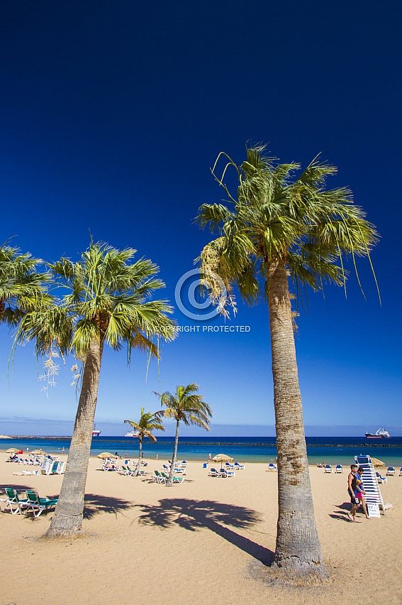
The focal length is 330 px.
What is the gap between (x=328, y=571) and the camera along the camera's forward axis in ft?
18.2

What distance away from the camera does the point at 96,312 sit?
316 inches

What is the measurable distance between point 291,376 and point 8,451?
4410 cm

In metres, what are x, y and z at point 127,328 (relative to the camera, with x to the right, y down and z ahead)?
(-1.84, 0.63, 8.33)

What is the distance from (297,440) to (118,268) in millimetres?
5654

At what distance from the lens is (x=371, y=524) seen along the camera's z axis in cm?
944

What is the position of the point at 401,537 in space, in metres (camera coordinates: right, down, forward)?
(4.81, 5.63, 8.02)

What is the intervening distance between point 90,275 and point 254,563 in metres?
6.75

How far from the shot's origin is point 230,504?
1224 cm

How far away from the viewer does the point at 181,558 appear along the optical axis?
6.42m

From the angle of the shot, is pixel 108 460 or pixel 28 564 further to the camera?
pixel 108 460

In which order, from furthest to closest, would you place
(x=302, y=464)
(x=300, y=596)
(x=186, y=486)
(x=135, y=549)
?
(x=186, y=486) → (x=135, y=549) → (x=302, y=464) → (x=300, y=596)

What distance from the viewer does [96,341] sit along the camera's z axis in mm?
8186

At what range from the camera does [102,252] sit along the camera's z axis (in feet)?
28.0

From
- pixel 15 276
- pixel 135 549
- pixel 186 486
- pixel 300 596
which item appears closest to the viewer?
pixel 300 596

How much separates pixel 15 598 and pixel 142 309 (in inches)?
212

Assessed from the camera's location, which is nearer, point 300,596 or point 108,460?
point 300,596

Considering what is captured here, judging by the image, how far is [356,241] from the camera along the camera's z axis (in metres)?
6.39

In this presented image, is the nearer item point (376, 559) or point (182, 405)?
point (376, 559)

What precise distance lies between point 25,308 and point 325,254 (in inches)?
316

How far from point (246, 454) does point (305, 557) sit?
62579 millimetres

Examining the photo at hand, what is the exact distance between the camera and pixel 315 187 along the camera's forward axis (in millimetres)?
6809

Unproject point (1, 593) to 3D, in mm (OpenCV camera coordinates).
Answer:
(-2789, 4053, 4699)
